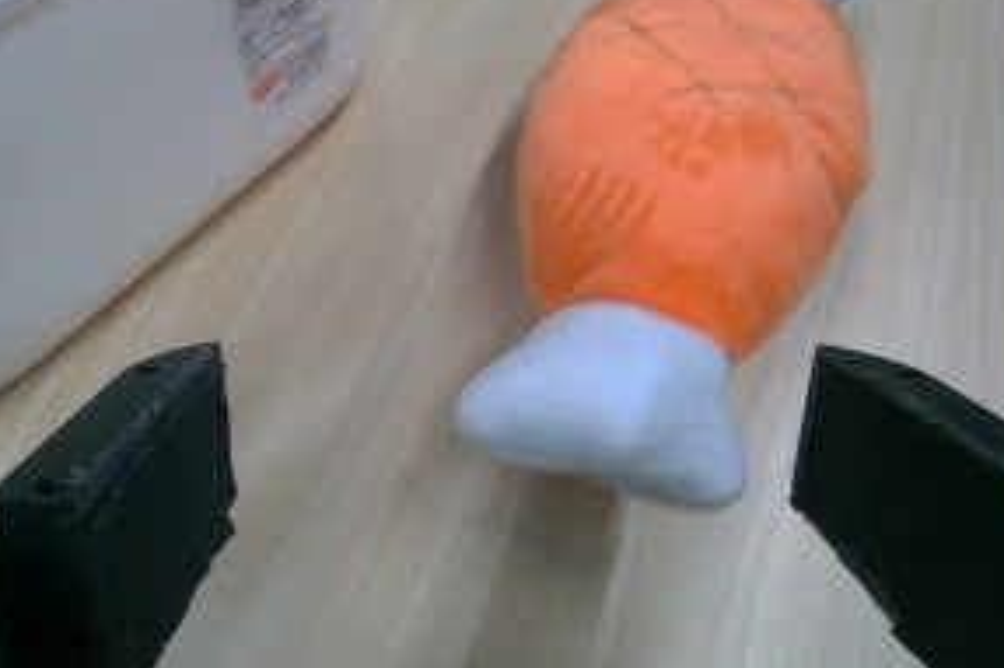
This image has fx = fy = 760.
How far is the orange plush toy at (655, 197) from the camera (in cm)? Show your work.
Real size: about 6.8 cm
Edges: (519, 164), (835, 241)
Size in pixels = sqrt((835 - 519)^2 + (241 - 164)^2) = 325 px
Distance = focal length * real size / size in pixels = 760 * 6.8 / 325 = 15.9 cm
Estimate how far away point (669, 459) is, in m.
0.131
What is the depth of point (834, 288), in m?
0.196
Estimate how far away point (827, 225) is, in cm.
15.4
